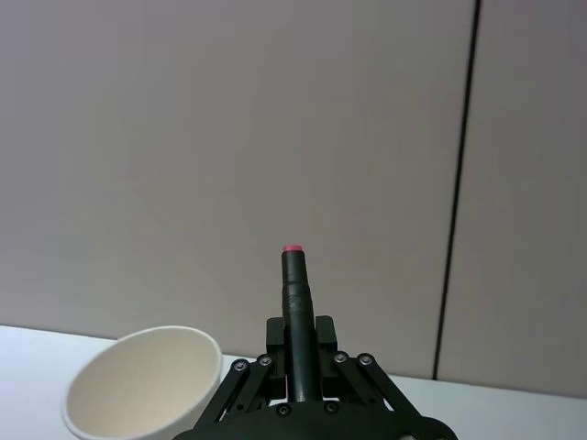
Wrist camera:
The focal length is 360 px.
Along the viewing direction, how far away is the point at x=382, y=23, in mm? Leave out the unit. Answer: 240
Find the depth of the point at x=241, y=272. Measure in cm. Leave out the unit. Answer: 35.9
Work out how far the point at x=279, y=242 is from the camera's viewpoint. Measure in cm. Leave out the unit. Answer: 33.3
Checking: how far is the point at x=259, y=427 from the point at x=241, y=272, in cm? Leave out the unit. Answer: 25.3
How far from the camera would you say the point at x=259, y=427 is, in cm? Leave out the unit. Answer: 10.9
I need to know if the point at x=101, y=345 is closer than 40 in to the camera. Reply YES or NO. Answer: YES
